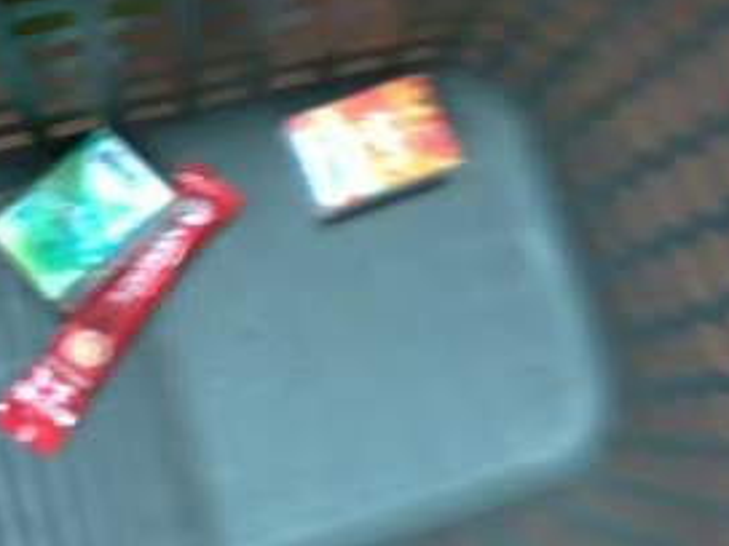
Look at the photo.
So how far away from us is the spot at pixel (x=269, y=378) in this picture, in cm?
About 43.1 cm
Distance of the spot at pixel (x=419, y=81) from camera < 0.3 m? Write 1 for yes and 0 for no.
0
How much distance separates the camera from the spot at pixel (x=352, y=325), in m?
About 0.444 m
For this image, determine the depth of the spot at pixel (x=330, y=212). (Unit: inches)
About 17.0 in
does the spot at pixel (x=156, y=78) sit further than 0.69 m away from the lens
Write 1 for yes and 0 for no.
0
